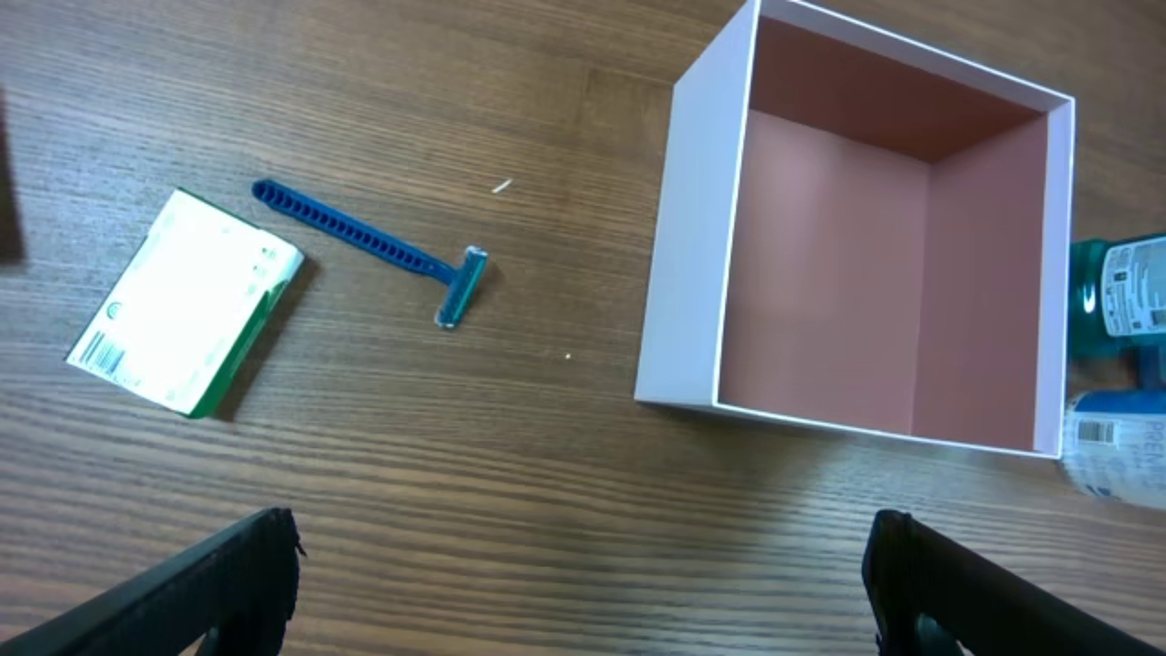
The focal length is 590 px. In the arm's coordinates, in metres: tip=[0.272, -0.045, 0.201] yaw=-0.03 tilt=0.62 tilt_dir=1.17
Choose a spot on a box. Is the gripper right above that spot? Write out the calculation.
Box: at (860, 283)
Going straight down, the gripper lands at: (474, 441)
Gap right in the image ≈ 0.237 m
Gap up in the image ≈ 0.095 m
Image right, in the arm's axes = (cos(yaw), sin(yaw)) = (cos(-0.03), sin(-0.03)) = (1.000, -0.030)
Image up, in the arm's axes = (-sin(yaw), cos(yaw)) = (0.030, 1.000)
Move = gap right × image right + gap up × image up = 0.237 × (1.000, -0.030) + 0.095 × (0.030, 1.000) = (0.240, 0.088) m
Target = tip + move = (0.272, -0.045) + (0.240, 0.088) = (0.512, 0.043) m
Distance to move = √(0.240² + 0.088²) = 0.256 m
Lined up (within 0.02 m)? 0.256 ≥ 0.02, so no
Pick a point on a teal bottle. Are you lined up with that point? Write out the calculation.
Teal bottle: at (1115, 266)
Going straight down, the gripper lands at: (474, 441)
Gap right in the image ≈ 0.387 m
Gap up in the image ≈ 0.106 m
Image right, in the arm's axes = (cos(yaw), sin(yaw)) = (cos(-0.03), sin(-0.03)) = (1.000, -0.030)
Image up, in the arm's axes = (-sin(yaw), cos(yaw)) = (0.030, 1.000)
Move = gap right × image right + gap up × image up = 0.387 × (1.000, -0.030) + 0.106 × (0.030, 1.000) = (0.390, 0.094) m
Target = tip + move = (0.272, -0.045) + (0.390, 0.094) = (0.662, 0.049) m
Distance to move = √(0.390² + 0.094²) = 0.401 m
Lined up (within 0.02 m)? 0.401 ≥ 0.02, so no
